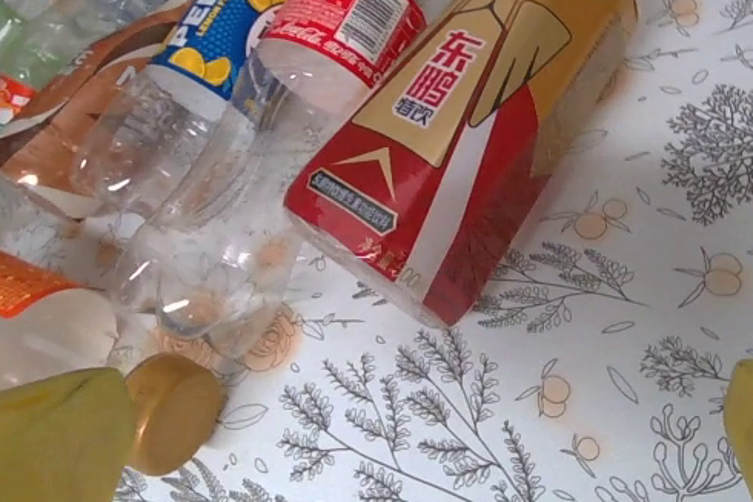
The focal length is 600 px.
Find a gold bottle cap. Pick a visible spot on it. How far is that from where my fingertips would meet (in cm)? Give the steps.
Where the fingertips would meet: pixel (428, 392), depth ≈ 9.3 cm
Gold bottle cap: pixel (175, 393), depth ≈ 21.2 cm
Forward = object depth - fingertip depth = 21.2 - 9.3 = 11.9 cm
Right of the fingertips ≈ -8.8 cm
Down from the fingertips ≈ 4.6 cm
Straight-line distance = sqrt(forward^2 + right^2 + down^2) = sqrt(11.9^2 + (-8.8)^2 + 4.6^2) = 15.5 cm
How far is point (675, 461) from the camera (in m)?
0.179
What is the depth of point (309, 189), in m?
0.193
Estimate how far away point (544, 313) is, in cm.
21.4
